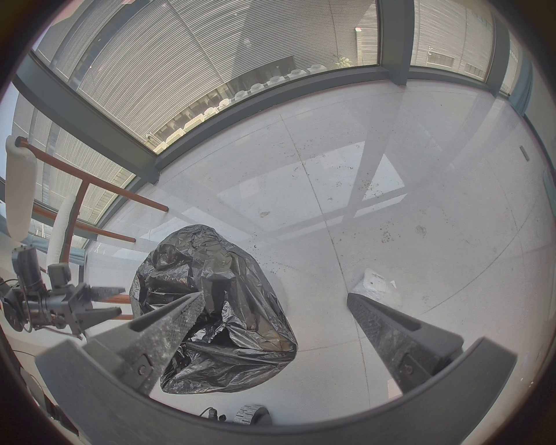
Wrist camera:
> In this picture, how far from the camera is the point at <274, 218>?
44.1cm
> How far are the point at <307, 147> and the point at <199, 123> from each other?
61.3cm
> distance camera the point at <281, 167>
48.4cm
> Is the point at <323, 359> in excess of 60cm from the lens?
no
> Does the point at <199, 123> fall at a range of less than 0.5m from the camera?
no
